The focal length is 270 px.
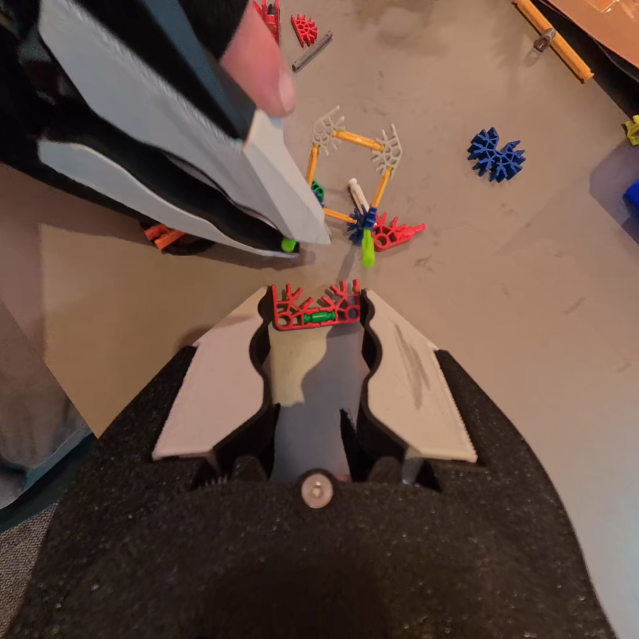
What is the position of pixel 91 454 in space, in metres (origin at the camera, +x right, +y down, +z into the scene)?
(-0.052, 0.031, 0.062)

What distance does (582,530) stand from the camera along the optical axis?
5.90 inches

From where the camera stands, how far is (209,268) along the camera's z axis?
0.152m

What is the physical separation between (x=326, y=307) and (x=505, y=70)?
0.232m

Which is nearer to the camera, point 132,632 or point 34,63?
point 132,632

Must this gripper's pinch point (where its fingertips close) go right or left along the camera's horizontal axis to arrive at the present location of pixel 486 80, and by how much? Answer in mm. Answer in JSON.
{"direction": "right", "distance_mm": 122}

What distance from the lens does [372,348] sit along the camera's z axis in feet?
0.338

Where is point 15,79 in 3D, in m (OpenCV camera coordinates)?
(-0.084, -0.066, 0.074)

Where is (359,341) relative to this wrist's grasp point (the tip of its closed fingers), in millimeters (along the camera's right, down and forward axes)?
(23, 27, 2)

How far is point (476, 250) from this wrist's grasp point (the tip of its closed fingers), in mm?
107

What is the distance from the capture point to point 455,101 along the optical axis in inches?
7.52

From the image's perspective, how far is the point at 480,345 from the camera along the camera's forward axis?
16.2 cm

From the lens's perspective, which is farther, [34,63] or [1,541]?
[1,541]

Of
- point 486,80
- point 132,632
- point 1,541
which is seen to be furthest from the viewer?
point 1,541

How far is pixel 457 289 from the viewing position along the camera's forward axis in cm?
16.7

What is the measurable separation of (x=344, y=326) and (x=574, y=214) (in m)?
0.183

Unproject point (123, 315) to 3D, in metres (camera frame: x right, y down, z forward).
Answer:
(-0.104, -0.002, 0.142)

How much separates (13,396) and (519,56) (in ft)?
1.509

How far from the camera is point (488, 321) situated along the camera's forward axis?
166 millimetres

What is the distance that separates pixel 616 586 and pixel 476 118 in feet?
0.974

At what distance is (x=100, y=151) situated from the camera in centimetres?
8.5

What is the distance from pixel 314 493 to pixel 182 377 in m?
0.052

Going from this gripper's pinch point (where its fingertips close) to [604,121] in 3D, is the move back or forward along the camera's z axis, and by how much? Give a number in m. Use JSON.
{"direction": "forward", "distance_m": 0.051}

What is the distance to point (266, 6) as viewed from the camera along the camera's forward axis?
169mm

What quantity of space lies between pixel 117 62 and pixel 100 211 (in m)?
0.120

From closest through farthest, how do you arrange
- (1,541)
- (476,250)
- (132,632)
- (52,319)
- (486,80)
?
(132,632) → (52,319) → (476,250) → (486,80) → (1,541)

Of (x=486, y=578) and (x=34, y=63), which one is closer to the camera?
(x=486, y=578)
